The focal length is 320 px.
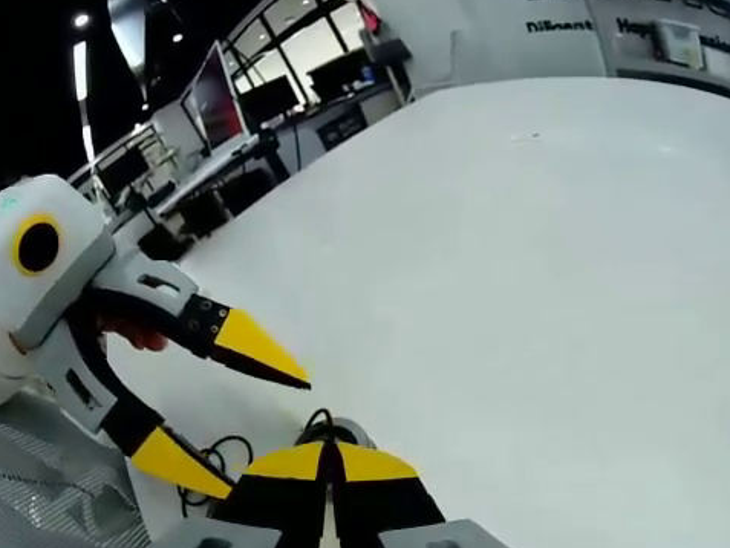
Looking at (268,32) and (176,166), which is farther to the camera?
(176,166)

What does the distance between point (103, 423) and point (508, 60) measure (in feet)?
6.618

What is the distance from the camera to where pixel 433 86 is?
6.151 ft

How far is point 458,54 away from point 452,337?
6.645ft

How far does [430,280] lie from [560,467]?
15.7cm

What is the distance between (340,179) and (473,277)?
340 mm

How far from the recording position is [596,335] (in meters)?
0.146

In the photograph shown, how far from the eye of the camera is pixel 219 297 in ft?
1.128

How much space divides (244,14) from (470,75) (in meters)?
2.865

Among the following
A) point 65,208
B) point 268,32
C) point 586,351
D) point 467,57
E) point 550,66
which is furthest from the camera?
point 268,32

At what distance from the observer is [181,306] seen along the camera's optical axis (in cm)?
13.7

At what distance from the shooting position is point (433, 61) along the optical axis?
1746mm

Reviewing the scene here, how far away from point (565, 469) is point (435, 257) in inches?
7.21

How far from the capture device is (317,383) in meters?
0.197

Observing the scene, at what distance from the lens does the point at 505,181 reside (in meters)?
0.310

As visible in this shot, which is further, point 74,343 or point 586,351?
point 586,351

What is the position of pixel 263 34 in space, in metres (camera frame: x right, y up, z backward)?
(-1.062, 2.764, -2.839)

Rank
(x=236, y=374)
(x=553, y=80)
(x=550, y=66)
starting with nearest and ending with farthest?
(x=236, y=374) < (x=553, y=80) < (x=550, y=66)

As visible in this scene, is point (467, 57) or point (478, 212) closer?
point (478, 212)

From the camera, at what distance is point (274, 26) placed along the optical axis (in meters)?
2.751

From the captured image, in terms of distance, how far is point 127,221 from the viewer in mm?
2642

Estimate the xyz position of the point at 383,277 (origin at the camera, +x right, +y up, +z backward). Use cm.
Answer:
(1.5, -0.3, -25.9)

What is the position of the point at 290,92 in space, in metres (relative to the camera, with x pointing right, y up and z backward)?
(-0.564, 1.462, -2.262)
